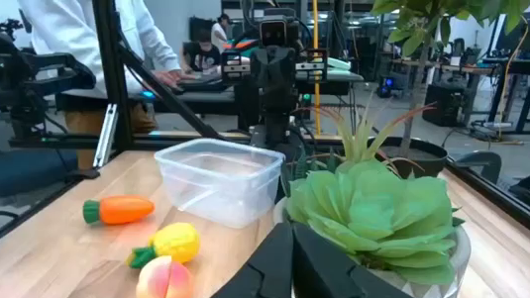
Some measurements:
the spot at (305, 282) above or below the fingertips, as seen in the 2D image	below
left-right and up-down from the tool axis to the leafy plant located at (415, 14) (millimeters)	190 to the right, then 115 up
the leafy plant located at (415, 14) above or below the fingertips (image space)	above
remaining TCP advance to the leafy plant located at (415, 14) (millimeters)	383
